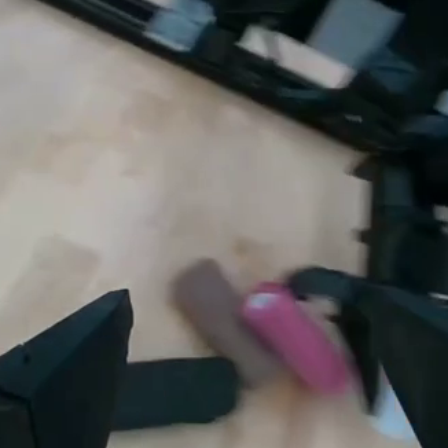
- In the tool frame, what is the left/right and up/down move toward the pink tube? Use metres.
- Translate 0.060m right and 0.146m down.
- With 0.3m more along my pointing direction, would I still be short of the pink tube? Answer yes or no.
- no
